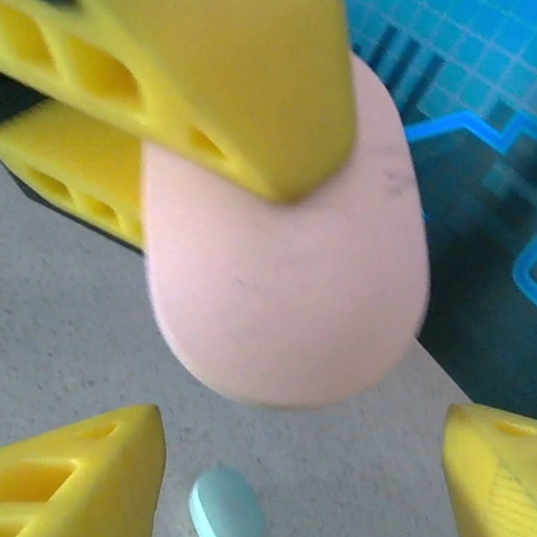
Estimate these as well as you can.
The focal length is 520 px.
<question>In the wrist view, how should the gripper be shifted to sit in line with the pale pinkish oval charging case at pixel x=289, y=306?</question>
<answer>0.2 cm left and 3.5 cm up, then it's aligned.</answer>
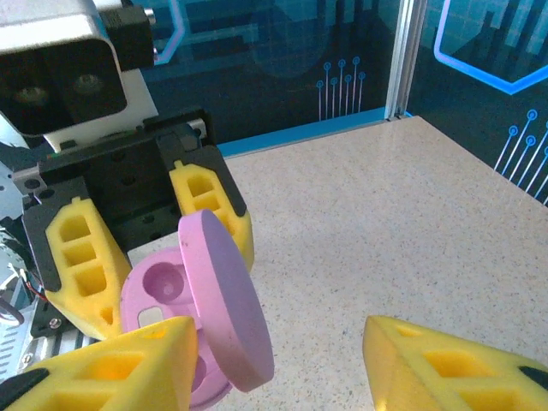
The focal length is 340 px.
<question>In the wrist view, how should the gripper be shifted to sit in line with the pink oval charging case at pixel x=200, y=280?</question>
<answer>2.2 cm left and 1.3 cm up, then it's aligned.</answer>
